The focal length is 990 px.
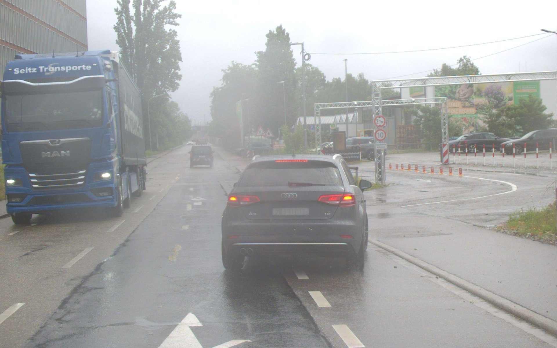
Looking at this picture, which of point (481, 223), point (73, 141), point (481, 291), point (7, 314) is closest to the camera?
point (7, 314)

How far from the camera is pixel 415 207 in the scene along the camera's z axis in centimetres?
2352

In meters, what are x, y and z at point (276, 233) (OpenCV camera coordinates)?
(-0.01, 0.71, 11.28)

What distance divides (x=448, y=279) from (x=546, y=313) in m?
2.69

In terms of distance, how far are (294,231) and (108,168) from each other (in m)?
11.9

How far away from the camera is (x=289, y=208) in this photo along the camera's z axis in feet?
37.5

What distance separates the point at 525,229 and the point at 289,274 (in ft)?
19.9

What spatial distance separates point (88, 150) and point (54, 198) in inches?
52.7

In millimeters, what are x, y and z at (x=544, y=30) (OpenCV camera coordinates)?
(3840, -1999, 14222)

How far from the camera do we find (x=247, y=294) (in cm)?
1134

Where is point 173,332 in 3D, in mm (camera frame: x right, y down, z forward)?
(-854, 1339, 8267)

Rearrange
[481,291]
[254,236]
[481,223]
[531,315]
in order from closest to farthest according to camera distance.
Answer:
[531,315] < [481,291] < [254,236] < [481,223]

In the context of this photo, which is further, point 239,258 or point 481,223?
point 481,223

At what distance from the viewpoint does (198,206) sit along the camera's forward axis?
446 inches

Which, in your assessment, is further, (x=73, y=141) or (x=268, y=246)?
(x=73, y=141)

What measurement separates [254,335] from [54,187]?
12161 mm

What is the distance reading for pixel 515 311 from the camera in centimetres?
893

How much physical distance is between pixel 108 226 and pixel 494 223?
7.62 metres

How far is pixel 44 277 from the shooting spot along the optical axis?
12.1 metres

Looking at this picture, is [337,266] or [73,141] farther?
[73,141]

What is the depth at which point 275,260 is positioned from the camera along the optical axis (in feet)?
37.1

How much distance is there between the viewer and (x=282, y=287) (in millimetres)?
11137

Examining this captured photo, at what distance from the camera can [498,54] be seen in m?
14.5
